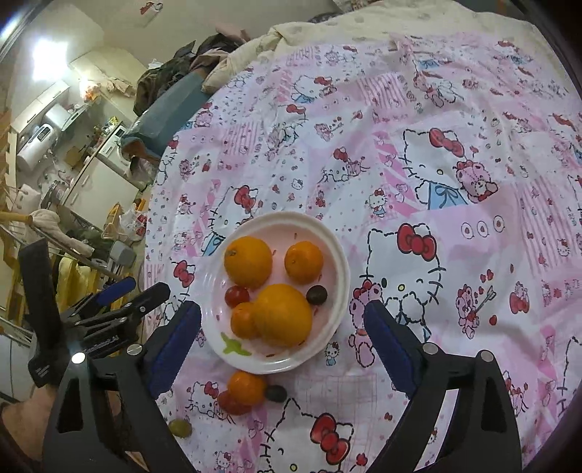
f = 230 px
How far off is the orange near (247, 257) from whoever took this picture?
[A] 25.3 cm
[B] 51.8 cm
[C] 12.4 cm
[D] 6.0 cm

[A] 25.3 cm

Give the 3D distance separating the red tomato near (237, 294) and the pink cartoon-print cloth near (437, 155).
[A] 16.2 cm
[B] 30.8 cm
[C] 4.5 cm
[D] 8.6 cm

[B] 30.8 cm

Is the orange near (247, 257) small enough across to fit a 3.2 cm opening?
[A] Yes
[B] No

[B] No

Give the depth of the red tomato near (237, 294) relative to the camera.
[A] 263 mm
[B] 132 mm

[A] 263 mm

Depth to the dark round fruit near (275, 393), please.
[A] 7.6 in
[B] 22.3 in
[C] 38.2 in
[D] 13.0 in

[A] 7.6 in

